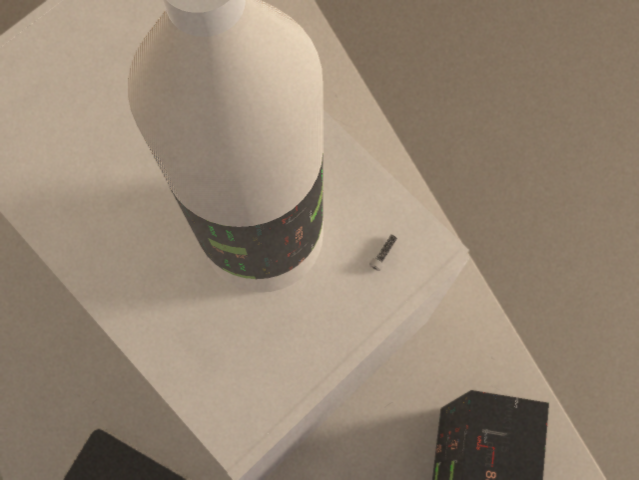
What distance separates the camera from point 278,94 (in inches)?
12.95

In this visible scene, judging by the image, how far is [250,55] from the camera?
1.017 feet

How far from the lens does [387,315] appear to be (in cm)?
56.2

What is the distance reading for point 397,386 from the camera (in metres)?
0.792

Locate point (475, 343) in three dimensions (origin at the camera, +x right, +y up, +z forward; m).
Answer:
(0.159, -0.105, 0.804)

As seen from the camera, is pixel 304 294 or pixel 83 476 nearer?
pixel 304 294

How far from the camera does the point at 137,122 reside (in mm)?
350

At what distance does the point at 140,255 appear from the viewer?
575 millimetres

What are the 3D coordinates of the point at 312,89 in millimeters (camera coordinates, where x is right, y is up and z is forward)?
(-3, 66, 347)

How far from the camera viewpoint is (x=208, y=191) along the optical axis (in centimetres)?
37.0

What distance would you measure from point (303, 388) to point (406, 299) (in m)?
0.097

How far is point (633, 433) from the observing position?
1.582 m

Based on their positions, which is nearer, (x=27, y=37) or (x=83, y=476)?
(x=27, y=37)

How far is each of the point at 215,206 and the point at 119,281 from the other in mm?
207

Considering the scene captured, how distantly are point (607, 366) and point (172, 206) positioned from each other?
1.280 m

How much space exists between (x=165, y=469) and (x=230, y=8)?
1.899 feet

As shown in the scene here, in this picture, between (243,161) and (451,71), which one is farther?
(451,71)
